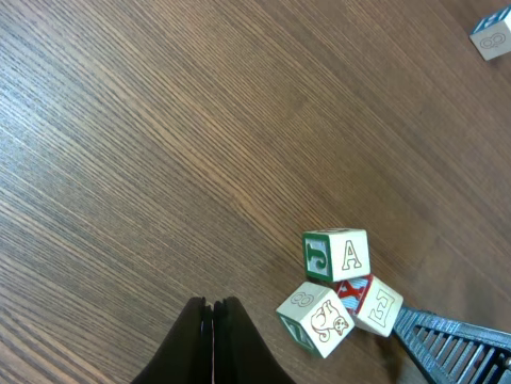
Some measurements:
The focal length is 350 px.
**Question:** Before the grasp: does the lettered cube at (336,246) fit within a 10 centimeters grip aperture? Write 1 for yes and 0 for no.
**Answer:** 1

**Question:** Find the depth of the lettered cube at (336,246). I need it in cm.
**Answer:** Its depth is about 21.5 centimeters.

